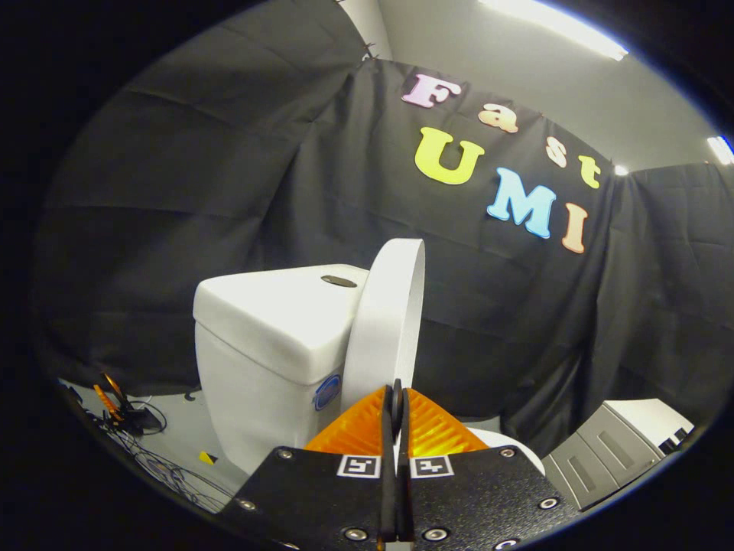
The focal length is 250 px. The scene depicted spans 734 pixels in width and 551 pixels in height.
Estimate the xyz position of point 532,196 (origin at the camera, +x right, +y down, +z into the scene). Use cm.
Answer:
(75.4, -44.2, 93.2)

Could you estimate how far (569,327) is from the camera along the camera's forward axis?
877 mm

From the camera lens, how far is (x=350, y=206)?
935 mm

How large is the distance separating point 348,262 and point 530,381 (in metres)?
1.067

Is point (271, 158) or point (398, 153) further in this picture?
point (398, 153)

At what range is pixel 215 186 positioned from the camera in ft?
2.200

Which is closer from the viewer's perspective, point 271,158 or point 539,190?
point 271,158

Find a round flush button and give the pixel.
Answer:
(339, 281)

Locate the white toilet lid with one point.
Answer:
(388,314)

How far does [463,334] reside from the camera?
91.7cm

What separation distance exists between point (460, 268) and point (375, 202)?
44.5 centimetres

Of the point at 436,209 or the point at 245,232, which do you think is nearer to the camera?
the point at 245,232

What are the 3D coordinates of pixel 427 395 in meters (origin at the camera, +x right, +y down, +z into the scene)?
(0.243, 0.583, 0.928)

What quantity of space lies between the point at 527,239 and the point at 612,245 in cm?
56.2

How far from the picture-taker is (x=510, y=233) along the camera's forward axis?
925mm

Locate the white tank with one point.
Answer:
[264,337]

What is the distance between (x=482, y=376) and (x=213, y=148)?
1447 mm

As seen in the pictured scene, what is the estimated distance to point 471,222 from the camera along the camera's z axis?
93.9cm

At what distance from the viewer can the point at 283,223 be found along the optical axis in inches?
34.89

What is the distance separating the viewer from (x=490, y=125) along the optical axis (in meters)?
0.993
